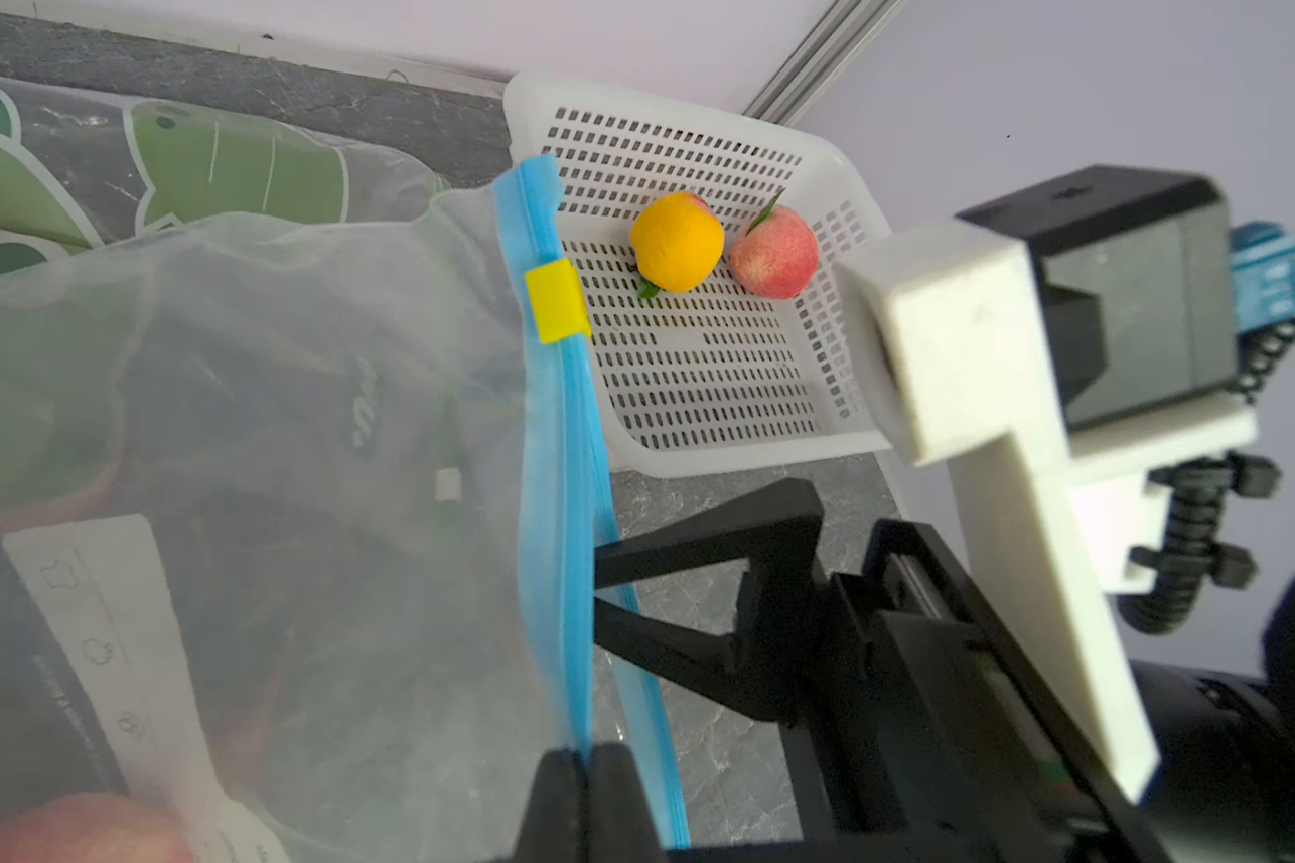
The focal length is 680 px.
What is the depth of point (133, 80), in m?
0.42
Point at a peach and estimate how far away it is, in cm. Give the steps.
Pixel: (776, 253)
Opposite edges: (748, 231), (807, 283)
Apparent size = sqrt((807 - 748)^2 + (283 - 231)^2) = 79 px
Actual size: about 6.4 cm
Depth = focal length * actual size / apparent size = 680 * 6.4 / 79 = 55.1 cm
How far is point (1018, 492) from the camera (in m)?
0.11
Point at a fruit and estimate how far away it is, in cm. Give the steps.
Pixel: (676, 232)
Opposite edges: (634, 250), (723, 234)
Apparent size = sqrt((723 - 634)^2 + (250 - 234)^2) = 90 px
Actual size: about 6.8 cm
Depth = focal length * actual size / apparent size = 680 * 6.8 / 90 = 51.4 cm
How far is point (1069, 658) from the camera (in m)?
0.11
